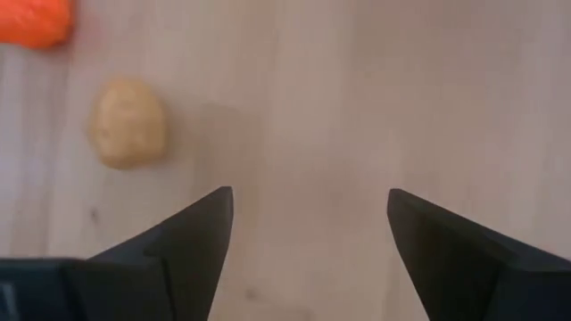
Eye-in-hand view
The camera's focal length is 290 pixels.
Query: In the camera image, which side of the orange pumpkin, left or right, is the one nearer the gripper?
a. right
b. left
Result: a. right
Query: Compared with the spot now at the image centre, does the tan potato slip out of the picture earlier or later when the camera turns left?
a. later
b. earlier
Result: a. later
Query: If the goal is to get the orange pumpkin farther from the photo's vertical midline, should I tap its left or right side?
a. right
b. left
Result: a. right
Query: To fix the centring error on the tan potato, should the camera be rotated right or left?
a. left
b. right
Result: a. left
